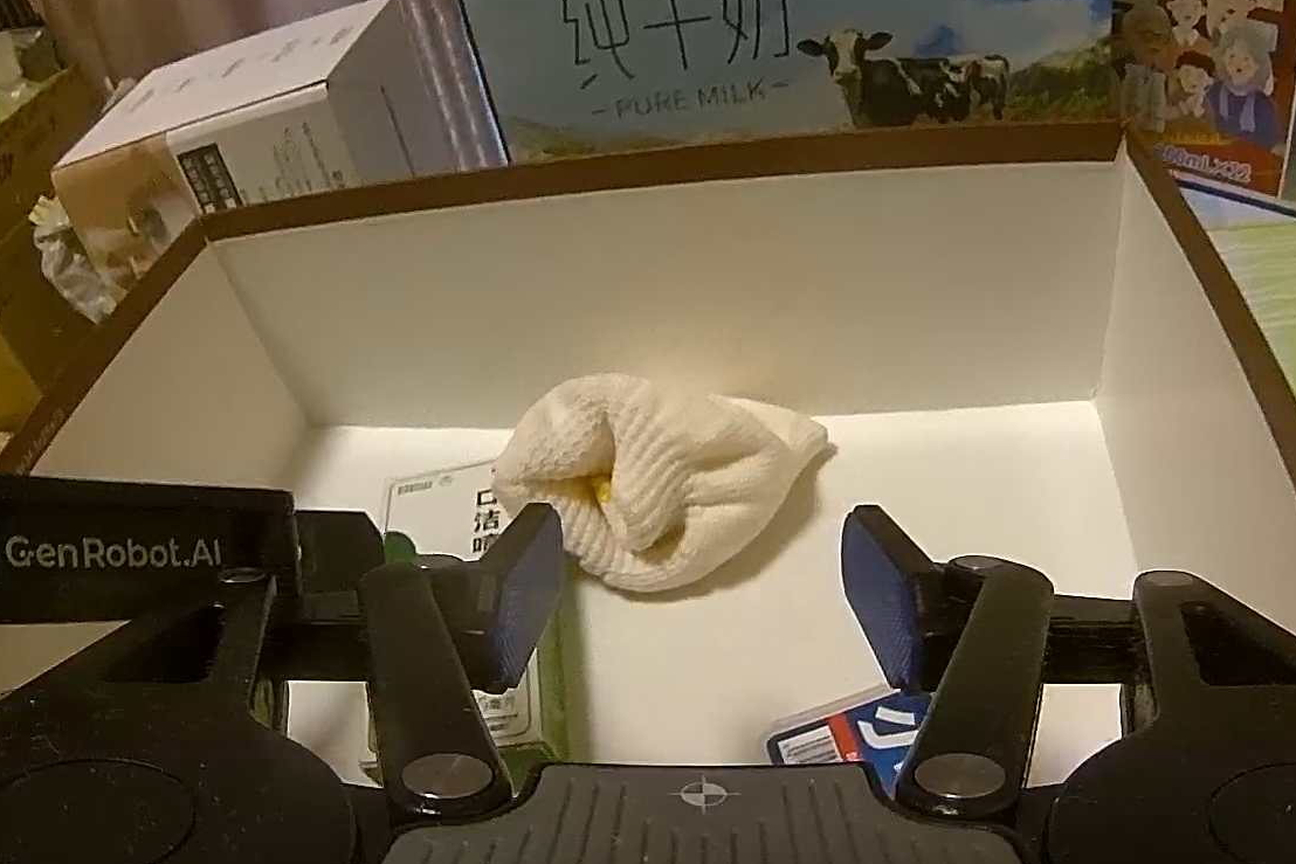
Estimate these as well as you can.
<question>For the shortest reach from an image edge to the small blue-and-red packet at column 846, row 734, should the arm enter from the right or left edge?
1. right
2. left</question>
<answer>1</answer>
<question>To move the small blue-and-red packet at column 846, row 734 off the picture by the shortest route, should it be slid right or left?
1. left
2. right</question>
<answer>2</answer>
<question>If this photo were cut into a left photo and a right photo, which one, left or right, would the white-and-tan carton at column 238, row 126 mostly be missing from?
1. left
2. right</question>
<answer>2</answer>
